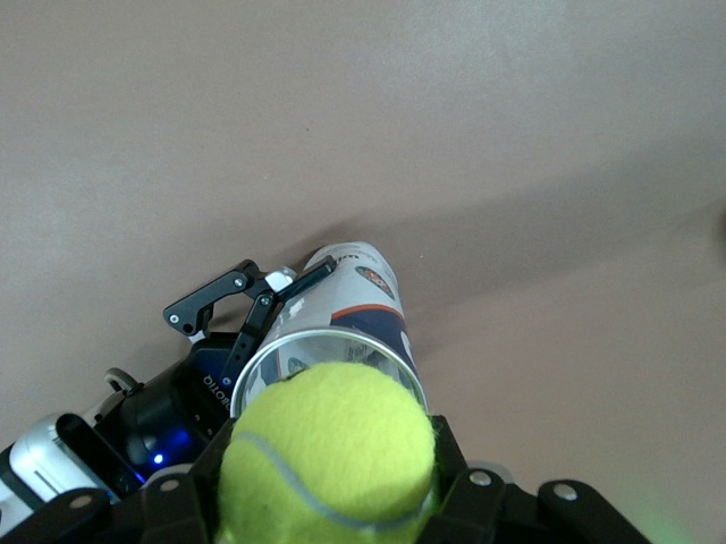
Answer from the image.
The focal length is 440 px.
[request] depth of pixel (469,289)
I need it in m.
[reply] The camera is 0.376 metres from pixel (469,289).
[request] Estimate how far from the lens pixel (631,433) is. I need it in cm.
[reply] Roughly 42.3 centimetres.
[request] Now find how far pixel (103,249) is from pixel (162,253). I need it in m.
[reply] I'd say 0.048 metres.
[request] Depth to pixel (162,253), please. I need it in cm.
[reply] I'd estimate 36.0 centimetres.
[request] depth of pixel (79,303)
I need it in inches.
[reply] Pixel (79,303) sits about 14.6 inches away.
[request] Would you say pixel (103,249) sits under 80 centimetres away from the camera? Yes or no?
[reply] yes
